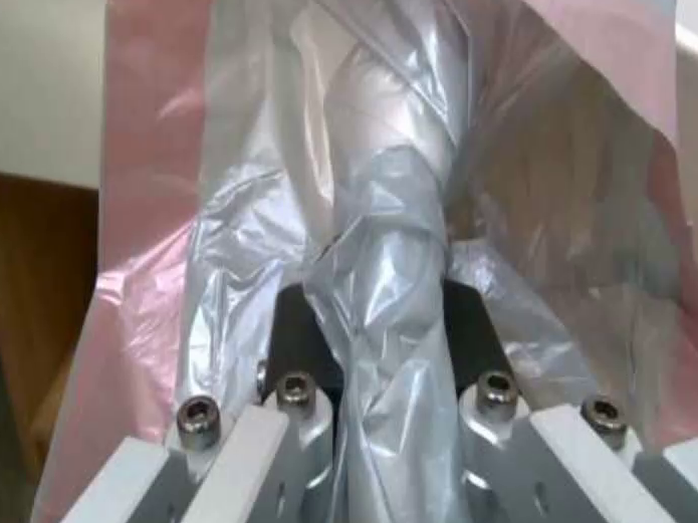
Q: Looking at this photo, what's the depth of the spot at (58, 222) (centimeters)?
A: It's 46.6 cm away.
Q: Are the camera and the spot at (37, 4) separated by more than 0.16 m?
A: yes
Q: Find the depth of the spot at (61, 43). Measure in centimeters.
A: Close to 29.6 cm.
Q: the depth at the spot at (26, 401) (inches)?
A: Its depth is about 17.5 in.
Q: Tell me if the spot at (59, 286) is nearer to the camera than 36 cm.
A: no
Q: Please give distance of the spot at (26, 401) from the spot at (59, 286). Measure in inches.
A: 3.6 in
